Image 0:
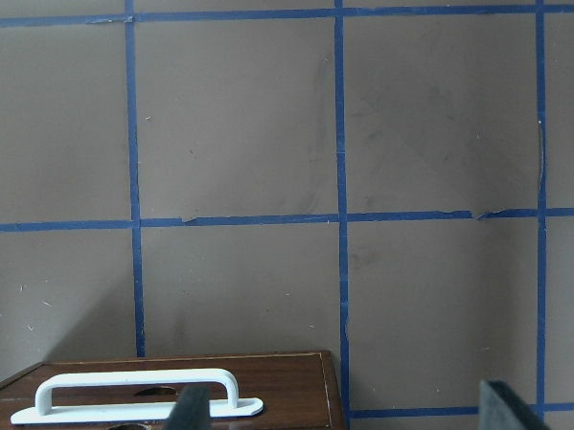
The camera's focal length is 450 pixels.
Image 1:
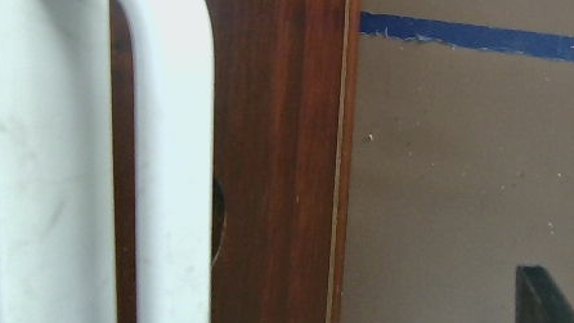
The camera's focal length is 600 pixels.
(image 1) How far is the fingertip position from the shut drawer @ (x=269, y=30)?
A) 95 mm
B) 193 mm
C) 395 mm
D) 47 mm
A
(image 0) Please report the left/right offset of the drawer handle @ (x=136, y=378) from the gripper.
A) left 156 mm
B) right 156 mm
A
